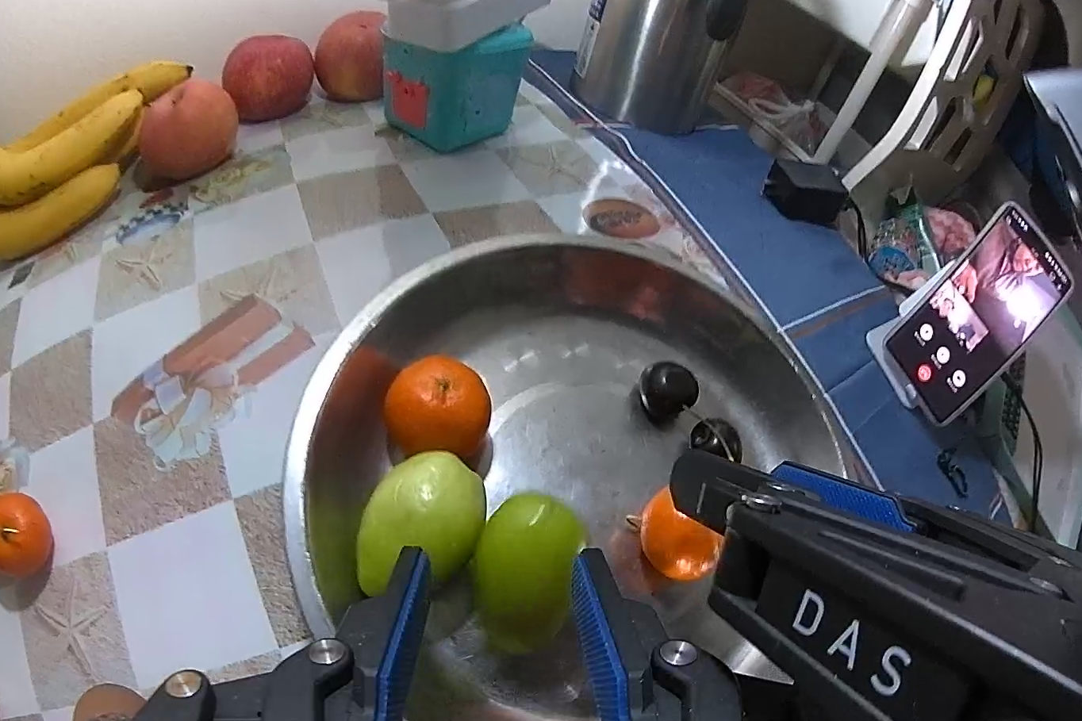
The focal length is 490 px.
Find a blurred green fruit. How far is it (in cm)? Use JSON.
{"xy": [528, 570], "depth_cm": 13.8}
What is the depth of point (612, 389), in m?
0.221
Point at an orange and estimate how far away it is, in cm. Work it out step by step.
Location: (438, 404)
Opposite edges: (383, 401), (491, 417)
Size in the image = √((491 − 383)² + (417 − 401)²) = 109 px
True size ≈ 4.0 cm
Distance from the camera = focal length × true size / size in the image = 490 × 4.0 / 109 = 18.0 cm
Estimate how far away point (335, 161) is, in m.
0.269
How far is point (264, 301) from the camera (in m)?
0.214
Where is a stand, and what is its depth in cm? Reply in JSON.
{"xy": [891, 370], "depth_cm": 26.6}
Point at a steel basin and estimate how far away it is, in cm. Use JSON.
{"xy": [646, 285], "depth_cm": 22.3}
